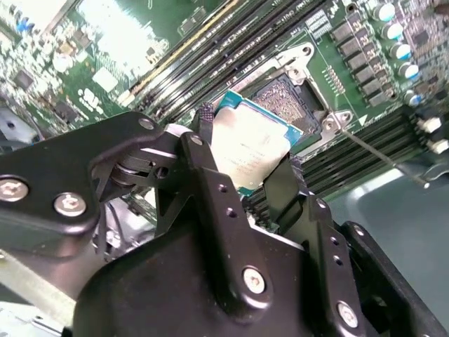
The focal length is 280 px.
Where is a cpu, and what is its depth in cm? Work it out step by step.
Position in the image: (255, 149)
Endpoints: (214, 115), (276, 166)
Apparent size = sqrt((276 - 214)**2 + (166 - 115)**2) = 80 px
Real size ~ 4.3 cm
Distance from the camera = focal length * real size / apparent size = 280 * 4.3 / 80 = 15.1 cm
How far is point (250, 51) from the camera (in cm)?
17.2
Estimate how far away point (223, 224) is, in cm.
7.2
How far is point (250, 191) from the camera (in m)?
0.164
